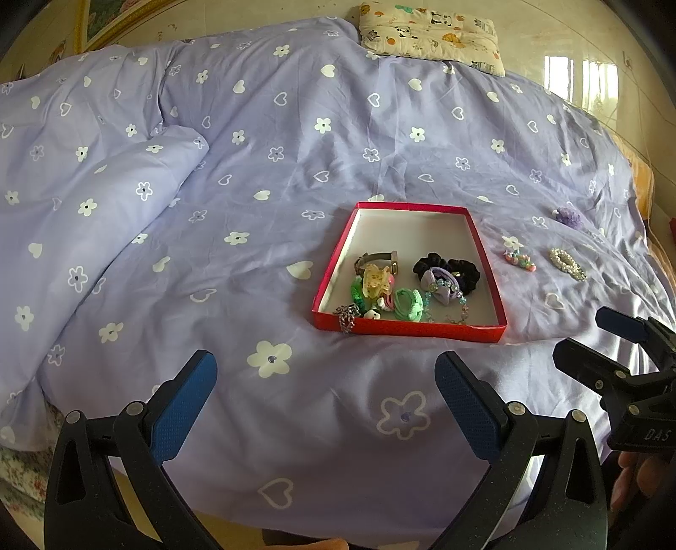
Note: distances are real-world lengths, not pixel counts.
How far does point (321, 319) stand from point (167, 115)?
2.658 ft

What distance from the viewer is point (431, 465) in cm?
14.3

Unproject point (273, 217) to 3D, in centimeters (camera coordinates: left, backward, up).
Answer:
(9.7, -46.9, 11.2)

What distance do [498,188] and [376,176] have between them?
0.318m

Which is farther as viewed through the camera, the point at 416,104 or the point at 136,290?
the point at 416,104

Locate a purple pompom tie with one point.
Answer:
(570, 218)

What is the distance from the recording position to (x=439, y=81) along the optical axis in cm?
51.0

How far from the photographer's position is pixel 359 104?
53.8 cm

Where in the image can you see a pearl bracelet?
(568, 262)

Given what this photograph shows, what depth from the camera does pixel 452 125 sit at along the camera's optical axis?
55.1 cm

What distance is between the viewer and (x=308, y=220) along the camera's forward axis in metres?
0.454

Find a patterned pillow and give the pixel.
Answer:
(430, 36)

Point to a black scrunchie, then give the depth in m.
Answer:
[460, 268], 0.313 m

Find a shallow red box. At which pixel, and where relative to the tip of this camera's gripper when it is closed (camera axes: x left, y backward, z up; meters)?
(447,331), offset (-0.122, -0.106, -0.019)

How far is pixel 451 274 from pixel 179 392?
302 millimetres

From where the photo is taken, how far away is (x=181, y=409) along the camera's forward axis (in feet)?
0.231

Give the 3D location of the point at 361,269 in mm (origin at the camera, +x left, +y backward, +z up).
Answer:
(-46, -341, 12)

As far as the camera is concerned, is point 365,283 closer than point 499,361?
No

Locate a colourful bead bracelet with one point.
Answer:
(519, 260)

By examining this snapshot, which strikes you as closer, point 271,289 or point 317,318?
point 317,318

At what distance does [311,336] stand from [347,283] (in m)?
0.100

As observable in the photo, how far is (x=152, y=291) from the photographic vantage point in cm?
32.2

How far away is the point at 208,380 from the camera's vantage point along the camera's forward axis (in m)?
0.095
